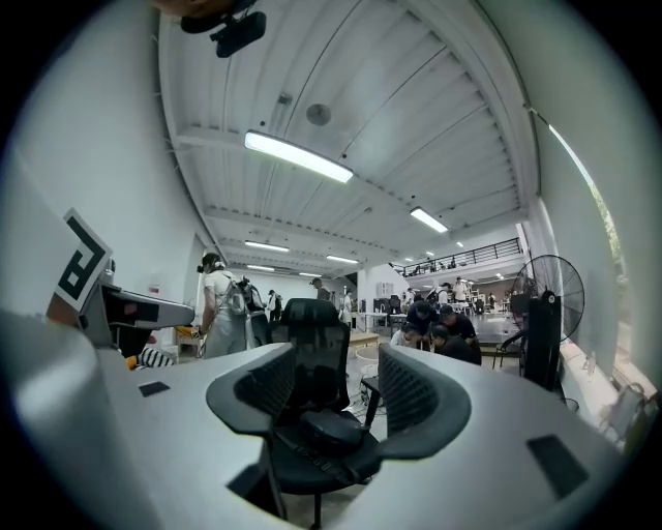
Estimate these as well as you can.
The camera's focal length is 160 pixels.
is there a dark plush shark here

No

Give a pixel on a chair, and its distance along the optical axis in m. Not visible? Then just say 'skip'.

(313, 346), 0.93 m

